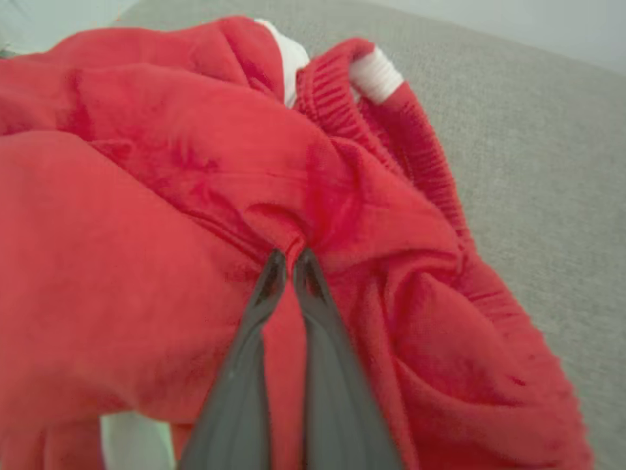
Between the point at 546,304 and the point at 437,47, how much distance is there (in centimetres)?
15.4

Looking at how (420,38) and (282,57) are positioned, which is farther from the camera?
(420,38)

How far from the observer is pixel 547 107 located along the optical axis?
6.77 inches

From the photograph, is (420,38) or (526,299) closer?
(526,299)

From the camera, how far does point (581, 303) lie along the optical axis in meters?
0.12

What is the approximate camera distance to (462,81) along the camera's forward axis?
17.4 cm

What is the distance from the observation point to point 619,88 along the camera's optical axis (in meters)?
0.20

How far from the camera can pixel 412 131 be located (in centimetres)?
11.7

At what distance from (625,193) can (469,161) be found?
7.2cm

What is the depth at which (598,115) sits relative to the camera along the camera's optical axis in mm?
175

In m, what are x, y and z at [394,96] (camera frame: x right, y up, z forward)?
(0.028, 0.048, 0.115)

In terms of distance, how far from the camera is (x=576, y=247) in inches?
5.07

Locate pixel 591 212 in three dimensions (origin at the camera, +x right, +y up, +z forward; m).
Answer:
(0.115, 0.009, 0.139)

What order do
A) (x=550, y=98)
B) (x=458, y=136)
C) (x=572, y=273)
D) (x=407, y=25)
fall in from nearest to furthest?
(x=572, y=273)
(x=458, y=136)
(x=550, y=98)
(x=407, y=25)

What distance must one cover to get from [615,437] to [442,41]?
20.5 centimetres

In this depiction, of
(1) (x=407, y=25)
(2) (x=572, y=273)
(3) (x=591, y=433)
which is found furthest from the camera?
(1) (x=407, y=25)

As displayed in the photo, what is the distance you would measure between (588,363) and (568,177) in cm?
8.1

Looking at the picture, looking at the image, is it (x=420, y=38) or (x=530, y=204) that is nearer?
(x=530, y=204)

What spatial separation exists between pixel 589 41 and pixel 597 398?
1.142 ft

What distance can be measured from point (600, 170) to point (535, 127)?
34 mm

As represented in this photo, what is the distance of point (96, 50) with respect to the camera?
12.3cm

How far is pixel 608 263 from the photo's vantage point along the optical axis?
127 mm

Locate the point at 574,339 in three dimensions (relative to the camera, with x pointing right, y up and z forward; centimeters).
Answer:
(8.9, -3.6, 11.1)
